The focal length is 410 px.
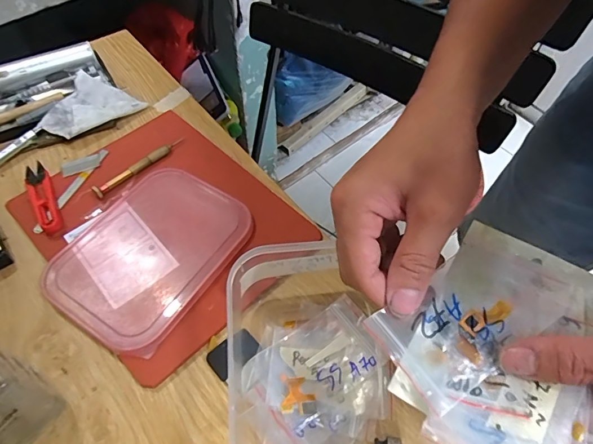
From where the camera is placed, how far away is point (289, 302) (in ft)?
1.175

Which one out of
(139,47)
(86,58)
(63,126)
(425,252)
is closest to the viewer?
(425,252)

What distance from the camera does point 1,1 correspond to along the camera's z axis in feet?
1.762

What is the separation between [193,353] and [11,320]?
0.513 ft

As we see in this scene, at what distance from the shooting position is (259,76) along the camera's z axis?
0.933 metres

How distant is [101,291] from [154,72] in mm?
313

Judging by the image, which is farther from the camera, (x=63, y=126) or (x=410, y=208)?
(x=63, y=126)

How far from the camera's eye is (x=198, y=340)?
33.8 centimetres

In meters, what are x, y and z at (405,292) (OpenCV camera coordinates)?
(0.062, 0.040, 0.234)

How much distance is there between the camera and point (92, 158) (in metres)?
0.441

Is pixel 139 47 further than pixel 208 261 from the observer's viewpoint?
Yes

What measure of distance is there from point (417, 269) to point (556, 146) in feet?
1.266

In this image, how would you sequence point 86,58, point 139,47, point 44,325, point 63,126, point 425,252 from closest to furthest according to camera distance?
point 425,252
point 44,325
point 63,126
point 86,58
point 139,47

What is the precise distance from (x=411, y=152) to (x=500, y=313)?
0.105m

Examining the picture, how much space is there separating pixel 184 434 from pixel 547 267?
0.269m

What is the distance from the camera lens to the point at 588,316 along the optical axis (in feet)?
0.754

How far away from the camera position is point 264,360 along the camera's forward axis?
0.317m

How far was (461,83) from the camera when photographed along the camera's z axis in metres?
0.239

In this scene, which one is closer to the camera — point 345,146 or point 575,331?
point 575,331

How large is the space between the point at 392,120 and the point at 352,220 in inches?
53.01

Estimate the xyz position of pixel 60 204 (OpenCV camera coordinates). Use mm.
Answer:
(-232, -17, 406)

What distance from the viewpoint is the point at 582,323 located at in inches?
8.99

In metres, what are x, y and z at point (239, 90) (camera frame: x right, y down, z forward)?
(-0.130, -0.300, 0.949)
